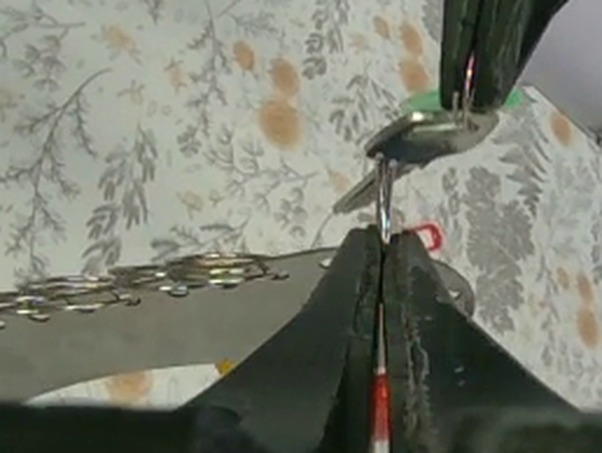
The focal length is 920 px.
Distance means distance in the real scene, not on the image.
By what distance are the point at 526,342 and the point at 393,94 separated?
0.822 ft

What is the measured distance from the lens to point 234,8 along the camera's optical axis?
67.1 cm

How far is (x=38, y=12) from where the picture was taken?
558 millimetres

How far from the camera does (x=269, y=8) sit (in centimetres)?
69.7

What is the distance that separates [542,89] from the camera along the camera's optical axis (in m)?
1.04

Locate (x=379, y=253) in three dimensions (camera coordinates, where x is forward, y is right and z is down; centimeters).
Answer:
(13.5, 1.2, 0.4)

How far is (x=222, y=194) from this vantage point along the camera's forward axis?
2.026 ft

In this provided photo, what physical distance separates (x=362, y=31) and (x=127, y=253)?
317 millimetres

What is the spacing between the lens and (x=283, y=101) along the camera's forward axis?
0.68 m

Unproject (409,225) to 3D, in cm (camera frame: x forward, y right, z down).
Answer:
(73.9, 8.9, -0.2)

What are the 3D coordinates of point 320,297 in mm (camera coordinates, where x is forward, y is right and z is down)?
(115, 3, 9)

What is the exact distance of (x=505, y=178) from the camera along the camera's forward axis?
33.60 inches

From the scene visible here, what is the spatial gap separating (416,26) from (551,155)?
0.704 feet

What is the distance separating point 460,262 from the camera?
769 mm

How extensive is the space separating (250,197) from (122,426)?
598 millimetres

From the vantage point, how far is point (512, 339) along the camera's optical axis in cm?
79.3

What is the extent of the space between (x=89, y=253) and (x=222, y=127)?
5.55 inches
